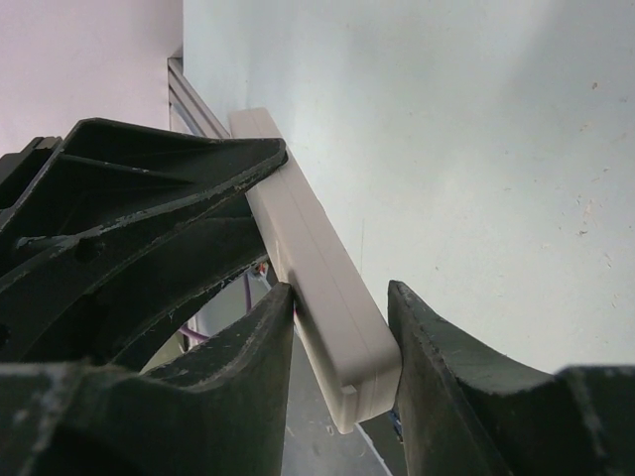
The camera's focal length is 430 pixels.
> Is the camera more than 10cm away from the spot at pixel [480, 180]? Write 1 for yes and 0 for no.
1
